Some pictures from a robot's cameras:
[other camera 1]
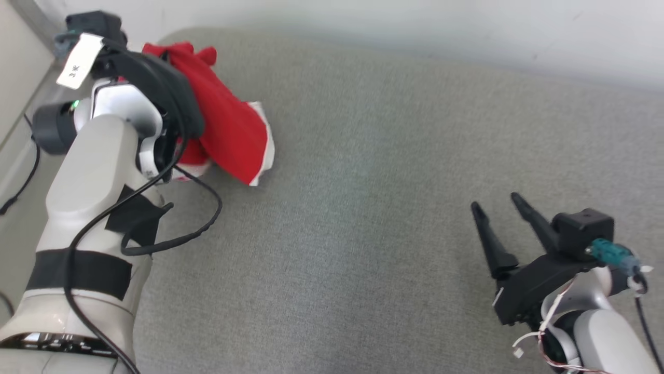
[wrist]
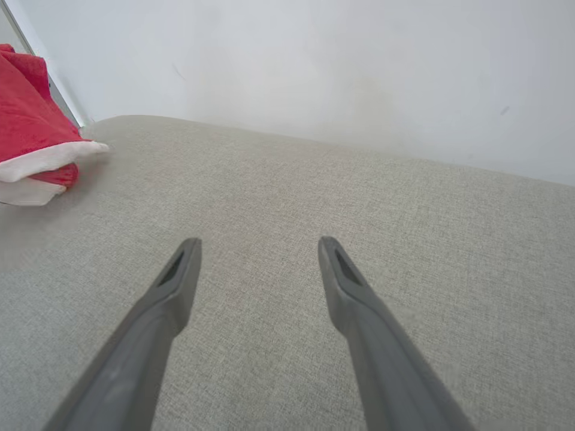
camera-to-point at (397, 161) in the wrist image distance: 318mm
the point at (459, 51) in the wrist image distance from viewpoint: 355mm
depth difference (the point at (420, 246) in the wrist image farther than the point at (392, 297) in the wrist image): 28mm
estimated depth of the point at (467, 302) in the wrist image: 183mm
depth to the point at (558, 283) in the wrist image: 188mm
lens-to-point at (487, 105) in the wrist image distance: 377mm
